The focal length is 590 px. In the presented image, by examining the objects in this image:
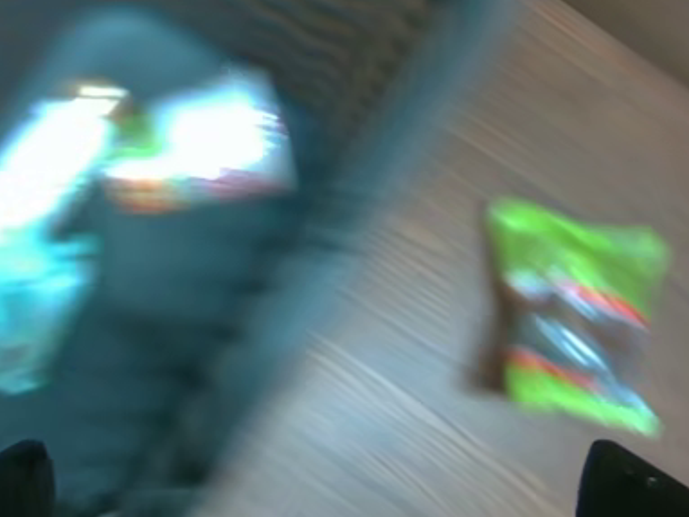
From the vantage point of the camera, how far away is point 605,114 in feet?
1.767

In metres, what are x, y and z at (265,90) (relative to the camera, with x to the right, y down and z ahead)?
(-0.063, -0.131, 0.459)

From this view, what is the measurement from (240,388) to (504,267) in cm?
34.9

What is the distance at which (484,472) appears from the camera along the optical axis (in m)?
0.476

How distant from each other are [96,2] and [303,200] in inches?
8.75

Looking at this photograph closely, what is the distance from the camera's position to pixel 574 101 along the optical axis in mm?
536

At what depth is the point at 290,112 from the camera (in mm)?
455

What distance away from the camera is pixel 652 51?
552 mm

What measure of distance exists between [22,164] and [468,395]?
0.382 metres

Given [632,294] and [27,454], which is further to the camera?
[632,294]

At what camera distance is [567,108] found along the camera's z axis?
534mm

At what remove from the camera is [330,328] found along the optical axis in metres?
0.475

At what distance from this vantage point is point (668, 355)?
51.3cm

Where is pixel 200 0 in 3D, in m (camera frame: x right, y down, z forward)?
(-0.101, -0.180, 0.405)

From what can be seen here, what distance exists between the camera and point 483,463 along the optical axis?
1.564 feet

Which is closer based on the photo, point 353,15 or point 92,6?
point 353,15

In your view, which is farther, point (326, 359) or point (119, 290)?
point (326, 359)

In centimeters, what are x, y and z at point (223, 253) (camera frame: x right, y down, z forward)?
(-9.2, -0.4, 44.0)

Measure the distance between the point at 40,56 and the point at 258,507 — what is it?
0.381 metres

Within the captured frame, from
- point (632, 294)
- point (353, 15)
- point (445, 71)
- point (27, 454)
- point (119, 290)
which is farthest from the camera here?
point (632, 294)

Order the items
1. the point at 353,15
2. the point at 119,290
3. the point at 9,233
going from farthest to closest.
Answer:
the point at 119,290
the point at 9,233
the point at 353,15

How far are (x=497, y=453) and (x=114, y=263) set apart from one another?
1.110ft

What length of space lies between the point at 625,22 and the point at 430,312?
0.318 metres
